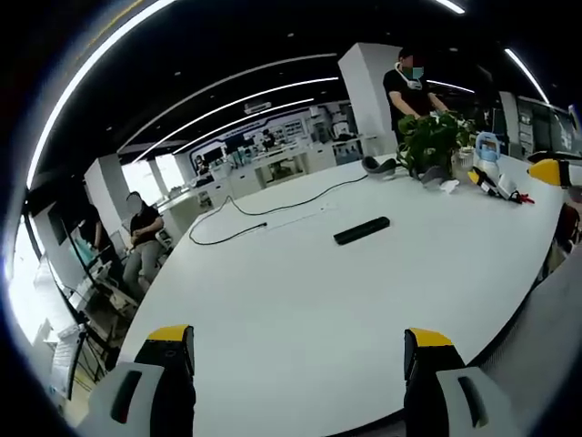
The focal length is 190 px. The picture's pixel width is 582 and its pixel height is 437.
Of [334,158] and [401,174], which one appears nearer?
[401,174]

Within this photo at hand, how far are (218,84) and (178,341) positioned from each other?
3.275 m

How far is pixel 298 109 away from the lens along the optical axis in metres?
4.031

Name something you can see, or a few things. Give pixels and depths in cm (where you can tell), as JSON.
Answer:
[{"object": "remote", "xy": [363, 230], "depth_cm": 44.7}, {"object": "cable", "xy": [272, 210]}]

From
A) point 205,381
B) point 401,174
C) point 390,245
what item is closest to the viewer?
point 205,381

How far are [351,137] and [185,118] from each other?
121.08 inches

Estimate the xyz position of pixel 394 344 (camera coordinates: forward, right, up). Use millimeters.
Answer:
(204, 125, -150)

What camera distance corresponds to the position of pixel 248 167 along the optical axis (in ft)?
7.712

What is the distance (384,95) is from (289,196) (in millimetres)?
2099

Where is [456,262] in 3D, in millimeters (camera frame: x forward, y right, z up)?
(269, 293, -56)

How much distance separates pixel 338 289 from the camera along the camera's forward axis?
12.90 inches

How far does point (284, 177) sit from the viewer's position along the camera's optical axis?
3.351 m

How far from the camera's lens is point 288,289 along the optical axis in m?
0.366

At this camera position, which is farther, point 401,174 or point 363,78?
point 363,78

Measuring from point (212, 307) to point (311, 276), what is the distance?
23.1 cm

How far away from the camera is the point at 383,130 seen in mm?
2083

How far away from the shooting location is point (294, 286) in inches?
14.45

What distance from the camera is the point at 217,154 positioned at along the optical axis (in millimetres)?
3879
